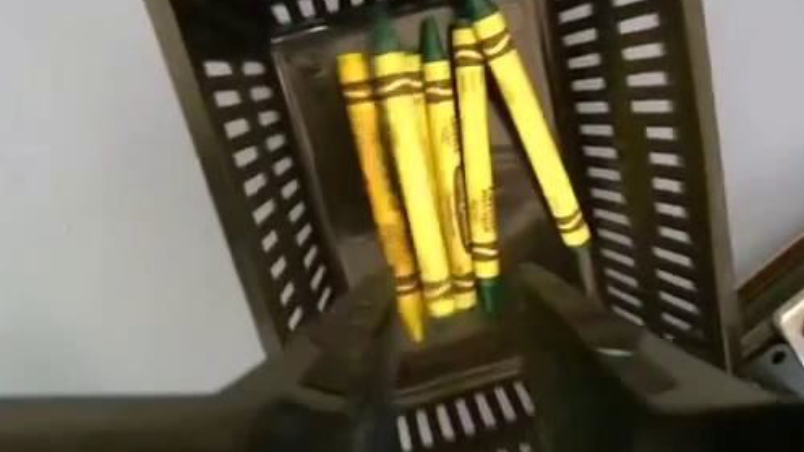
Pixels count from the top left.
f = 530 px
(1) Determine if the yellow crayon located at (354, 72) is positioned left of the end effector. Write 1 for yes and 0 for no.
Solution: 1
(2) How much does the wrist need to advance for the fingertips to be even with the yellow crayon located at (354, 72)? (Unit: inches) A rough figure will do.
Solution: Roughly 2 inches.
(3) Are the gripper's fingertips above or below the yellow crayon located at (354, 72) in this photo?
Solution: Below.
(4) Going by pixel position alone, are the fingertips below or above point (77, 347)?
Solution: Above.
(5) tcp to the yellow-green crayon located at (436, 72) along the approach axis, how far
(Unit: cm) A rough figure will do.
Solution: Roughly 5 centimeters.
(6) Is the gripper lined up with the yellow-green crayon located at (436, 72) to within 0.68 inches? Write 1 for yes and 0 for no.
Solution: 0
